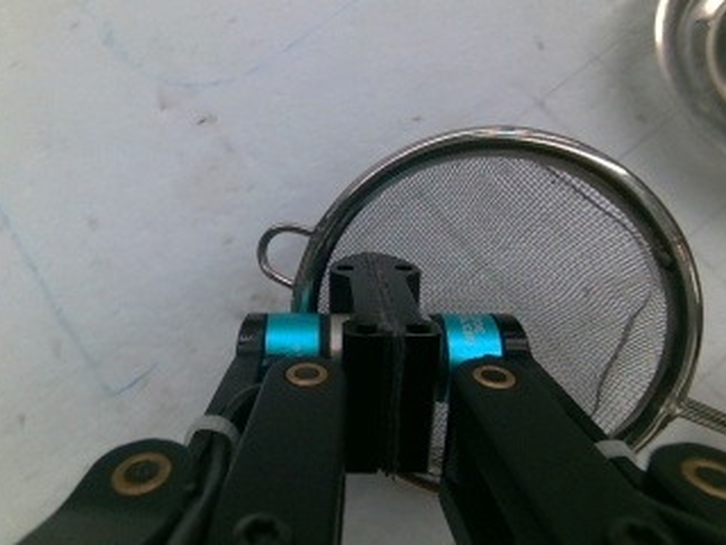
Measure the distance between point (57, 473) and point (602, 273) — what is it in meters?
0.136

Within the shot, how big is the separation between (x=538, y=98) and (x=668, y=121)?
0.102 ft

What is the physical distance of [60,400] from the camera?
0.115 m

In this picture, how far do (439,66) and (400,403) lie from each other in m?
0.096

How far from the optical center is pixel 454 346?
0.245ft

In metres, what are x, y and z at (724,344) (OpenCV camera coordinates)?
(0.079, 0.016, 0.114)

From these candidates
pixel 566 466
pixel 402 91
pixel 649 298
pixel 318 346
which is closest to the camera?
pixel 566 466

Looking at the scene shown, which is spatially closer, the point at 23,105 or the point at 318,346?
the point at 318,346

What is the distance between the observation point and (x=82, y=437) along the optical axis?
112 mm

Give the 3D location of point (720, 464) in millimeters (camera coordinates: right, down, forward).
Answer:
(38, 21, 56)

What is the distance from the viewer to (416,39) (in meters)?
0.136

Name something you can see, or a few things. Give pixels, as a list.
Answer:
- mesh strainer (522, 284)

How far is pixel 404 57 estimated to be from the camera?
0.134 meters

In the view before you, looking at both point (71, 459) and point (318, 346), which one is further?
point (71, 459)

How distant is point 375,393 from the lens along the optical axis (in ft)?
0.241

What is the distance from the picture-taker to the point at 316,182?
126mm

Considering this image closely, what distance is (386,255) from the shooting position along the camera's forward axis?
99 mm

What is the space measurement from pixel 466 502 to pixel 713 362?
0.253ft
